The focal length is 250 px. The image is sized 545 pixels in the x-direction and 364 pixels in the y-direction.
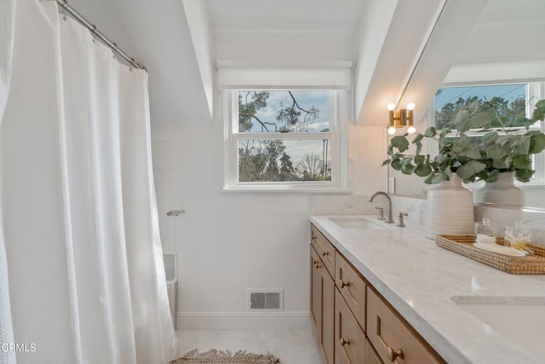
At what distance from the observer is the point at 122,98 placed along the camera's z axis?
52.9 inches

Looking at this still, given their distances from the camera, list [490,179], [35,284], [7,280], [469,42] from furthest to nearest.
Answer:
[469,42]
[490,179]
[35,284]
[7,280]

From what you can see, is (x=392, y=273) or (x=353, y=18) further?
(x=353, y=18)

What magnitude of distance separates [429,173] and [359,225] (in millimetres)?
774

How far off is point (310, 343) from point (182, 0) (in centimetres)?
220

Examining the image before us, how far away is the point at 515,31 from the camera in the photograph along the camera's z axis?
3.26ft

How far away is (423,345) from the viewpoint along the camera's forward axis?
1.57ft

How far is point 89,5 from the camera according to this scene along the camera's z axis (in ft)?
4.41

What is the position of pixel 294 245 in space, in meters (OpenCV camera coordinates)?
(0.17, 0.50, 1.94)

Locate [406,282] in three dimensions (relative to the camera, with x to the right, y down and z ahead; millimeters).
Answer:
(342, 256, 629)

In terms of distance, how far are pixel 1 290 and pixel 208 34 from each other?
1728mm

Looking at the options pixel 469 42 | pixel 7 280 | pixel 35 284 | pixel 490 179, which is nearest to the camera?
pixel 7 280

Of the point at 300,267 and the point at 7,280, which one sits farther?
the point at 300,267

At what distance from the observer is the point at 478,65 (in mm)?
1198

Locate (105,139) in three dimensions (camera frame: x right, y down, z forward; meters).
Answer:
(-0.77, -0.20, 1.13)

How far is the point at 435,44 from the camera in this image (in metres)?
1.38

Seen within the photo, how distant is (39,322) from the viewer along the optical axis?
800 millimetres

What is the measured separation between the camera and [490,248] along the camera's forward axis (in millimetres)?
802

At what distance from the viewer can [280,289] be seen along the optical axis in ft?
6.33

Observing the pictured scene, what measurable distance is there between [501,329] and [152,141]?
206 cm

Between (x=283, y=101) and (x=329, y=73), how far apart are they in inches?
16.4

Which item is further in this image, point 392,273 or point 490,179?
point 490,179

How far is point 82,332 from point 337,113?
2032 mm
